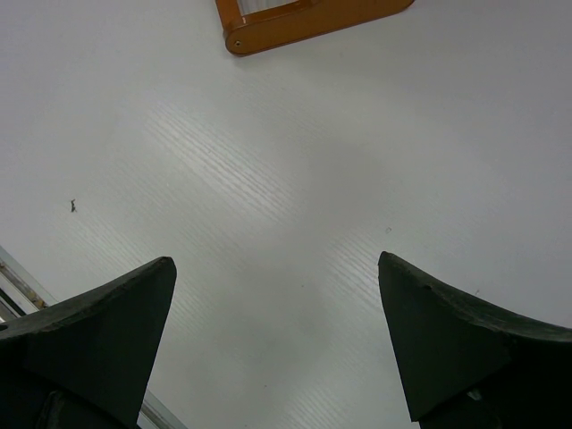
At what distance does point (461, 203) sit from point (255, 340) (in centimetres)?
21.8

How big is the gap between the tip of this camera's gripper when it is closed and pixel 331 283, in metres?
0.167

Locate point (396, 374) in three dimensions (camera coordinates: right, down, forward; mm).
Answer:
(90, 130, 291)

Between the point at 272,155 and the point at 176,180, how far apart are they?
0.092m

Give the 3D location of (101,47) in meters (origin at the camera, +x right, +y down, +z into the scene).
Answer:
(-0.191, -0.173, 0.357)

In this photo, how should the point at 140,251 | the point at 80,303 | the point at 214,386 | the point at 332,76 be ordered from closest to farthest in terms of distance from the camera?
the point at 80,303, the point at 214,386, the point at 140,251, the point at 332,76

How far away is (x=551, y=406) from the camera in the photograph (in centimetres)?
5.6

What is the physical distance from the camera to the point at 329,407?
0.288 meters

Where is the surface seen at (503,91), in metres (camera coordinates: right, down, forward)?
(0.204, -0.119, 0.330)

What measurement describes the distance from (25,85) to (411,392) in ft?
1.420

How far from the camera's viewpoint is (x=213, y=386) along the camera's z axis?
29.5cm

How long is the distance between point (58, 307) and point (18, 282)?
296mm

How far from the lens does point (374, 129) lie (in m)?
0.329

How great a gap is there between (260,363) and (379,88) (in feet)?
0.895

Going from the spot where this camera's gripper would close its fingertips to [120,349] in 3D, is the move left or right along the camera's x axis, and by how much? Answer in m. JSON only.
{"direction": "left", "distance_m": 0.043}

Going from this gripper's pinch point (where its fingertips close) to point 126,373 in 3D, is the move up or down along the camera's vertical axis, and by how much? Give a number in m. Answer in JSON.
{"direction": "down", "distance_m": 0.027}

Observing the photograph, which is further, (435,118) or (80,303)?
(435,118)

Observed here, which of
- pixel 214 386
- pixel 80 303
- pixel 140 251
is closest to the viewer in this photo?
pixel 80 303

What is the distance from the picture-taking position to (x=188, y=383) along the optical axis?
0.972 ft

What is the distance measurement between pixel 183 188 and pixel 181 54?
139 millimetres

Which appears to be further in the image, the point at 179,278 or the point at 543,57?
the point at 543,57

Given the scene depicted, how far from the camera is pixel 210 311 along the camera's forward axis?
30.6 cm

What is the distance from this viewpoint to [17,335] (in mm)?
69

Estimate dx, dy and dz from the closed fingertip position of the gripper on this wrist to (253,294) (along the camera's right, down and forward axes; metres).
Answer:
(-0.025, 0.048, 0.158)

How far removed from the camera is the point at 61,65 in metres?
0.355

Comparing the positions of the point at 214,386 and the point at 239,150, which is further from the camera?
the point at 239,150

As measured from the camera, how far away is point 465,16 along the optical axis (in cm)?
34.6
